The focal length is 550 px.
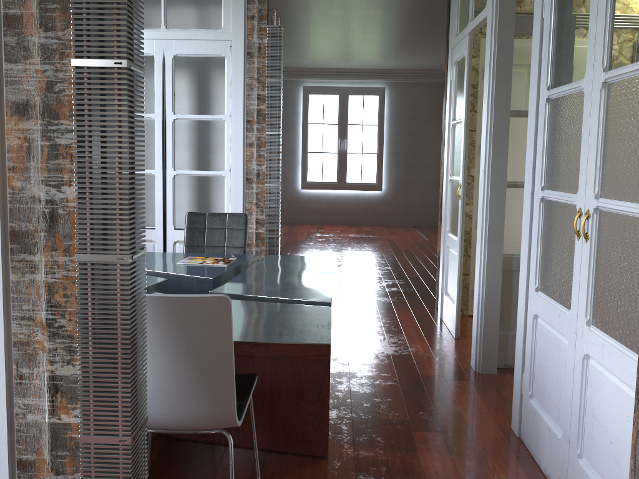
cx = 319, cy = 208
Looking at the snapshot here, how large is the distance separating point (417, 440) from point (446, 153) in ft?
8.15

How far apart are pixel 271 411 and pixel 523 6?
3702 millimetres

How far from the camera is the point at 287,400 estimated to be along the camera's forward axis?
2.42m

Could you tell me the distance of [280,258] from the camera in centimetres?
352

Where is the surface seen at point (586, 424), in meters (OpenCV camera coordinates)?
(0.95, 0.77, 1.97)

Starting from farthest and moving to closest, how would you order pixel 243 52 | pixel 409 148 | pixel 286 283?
1. pixel 409 148
2. pixel 243 52
3. pixel 286 283

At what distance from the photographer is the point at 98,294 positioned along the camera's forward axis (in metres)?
1.17

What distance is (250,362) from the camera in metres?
2.44

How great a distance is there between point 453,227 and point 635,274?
258 centimetres

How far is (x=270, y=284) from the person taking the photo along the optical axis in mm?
2795

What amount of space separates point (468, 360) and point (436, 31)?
5.01 m

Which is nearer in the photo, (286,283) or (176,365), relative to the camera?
(176,365)

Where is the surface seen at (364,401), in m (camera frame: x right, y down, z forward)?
(0.24, 1.04, 2.97)

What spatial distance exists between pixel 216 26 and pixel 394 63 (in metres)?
5.85

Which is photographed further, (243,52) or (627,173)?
(243,52)

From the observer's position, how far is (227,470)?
2.30 m

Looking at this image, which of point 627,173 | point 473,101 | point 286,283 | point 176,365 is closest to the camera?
point 176,365

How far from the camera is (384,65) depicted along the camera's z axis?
10014mm

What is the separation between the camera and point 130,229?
1.16 metres

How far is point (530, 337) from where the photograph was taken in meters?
2.52

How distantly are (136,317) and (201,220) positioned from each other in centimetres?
260

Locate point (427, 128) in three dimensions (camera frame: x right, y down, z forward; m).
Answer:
(2.08, -1.54, 10.68)

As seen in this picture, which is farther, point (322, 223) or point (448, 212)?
point (322, 223)
